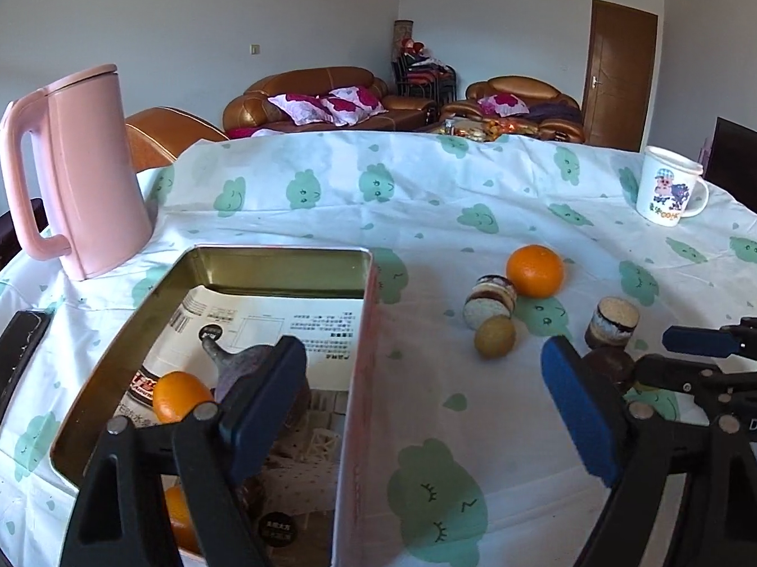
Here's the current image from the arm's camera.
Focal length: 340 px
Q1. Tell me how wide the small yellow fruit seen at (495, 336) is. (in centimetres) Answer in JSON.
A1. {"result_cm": 2.6}

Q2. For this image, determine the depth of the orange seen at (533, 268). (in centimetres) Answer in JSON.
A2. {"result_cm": 25.3}

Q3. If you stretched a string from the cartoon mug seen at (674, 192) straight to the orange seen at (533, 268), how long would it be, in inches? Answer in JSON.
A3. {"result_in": 12.0}

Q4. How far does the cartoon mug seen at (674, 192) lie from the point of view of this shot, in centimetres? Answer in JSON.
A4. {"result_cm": 37.7}

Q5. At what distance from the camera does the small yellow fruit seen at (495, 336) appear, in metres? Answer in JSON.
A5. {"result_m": 0.202}

